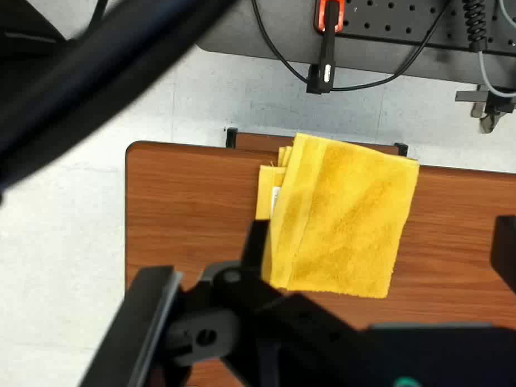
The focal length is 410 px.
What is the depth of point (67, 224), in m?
1.21
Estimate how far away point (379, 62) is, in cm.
52.8
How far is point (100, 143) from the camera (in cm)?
116.0
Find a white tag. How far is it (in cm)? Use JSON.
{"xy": [276, 187], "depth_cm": 45.5}
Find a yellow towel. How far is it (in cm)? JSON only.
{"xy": [340, 213], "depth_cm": 46.6}
